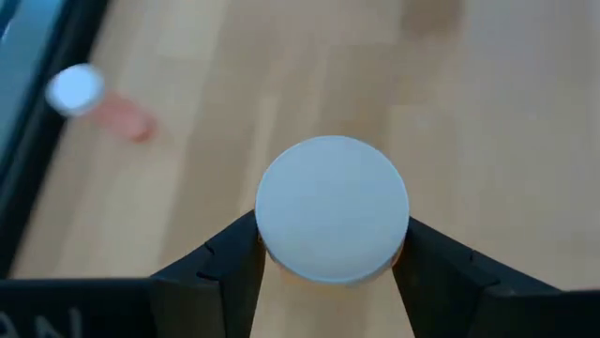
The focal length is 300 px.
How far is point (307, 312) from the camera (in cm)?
19.0
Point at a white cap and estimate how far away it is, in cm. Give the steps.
Position in the image: (332, 210)
Edges: (255, 209), (408, 209)
Apparent span = 408 − 255 = 153 px
True span ≈ 4.4 cm
Depth = focal length × true span ÷ apparent span = 300 × 4.4 ÷ 153 = 8.6 cm
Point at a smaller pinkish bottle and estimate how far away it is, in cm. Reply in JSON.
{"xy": [78, 98], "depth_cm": 16.5}
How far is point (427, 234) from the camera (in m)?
0.09
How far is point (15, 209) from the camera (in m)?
0.20
